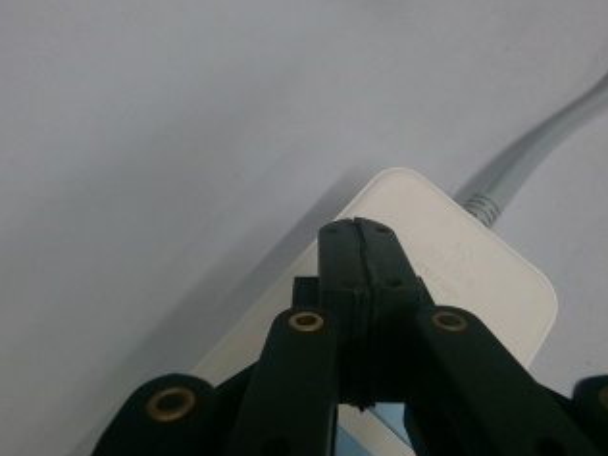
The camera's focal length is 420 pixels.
* **power strip in view:** yes
* **closer: the spot at (52, 52) or the spot at (264, 331):** spot at (264, 331)
